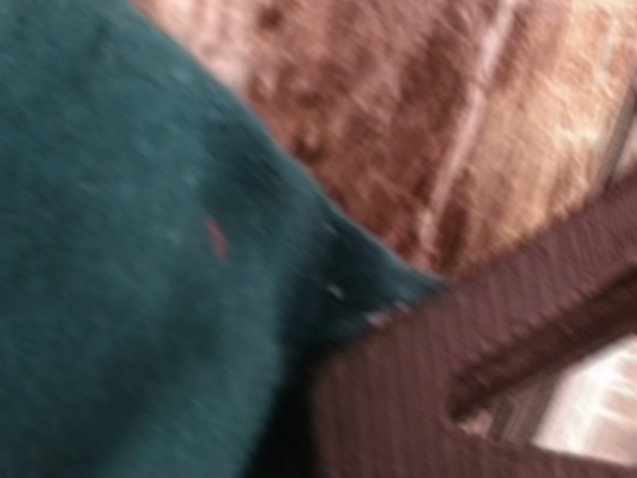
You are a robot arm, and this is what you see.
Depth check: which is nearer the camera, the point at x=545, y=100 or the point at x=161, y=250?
the point at x=161, y=250
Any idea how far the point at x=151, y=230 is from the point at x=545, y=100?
12.4 cm
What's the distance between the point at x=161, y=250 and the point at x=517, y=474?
4.1 cm
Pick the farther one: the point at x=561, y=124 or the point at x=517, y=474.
the point at x=561, y=124
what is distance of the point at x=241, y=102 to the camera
7.2 cm
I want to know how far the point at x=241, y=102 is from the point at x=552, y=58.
11.3 cm
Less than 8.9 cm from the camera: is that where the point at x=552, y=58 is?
no
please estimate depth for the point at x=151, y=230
6.1 cm
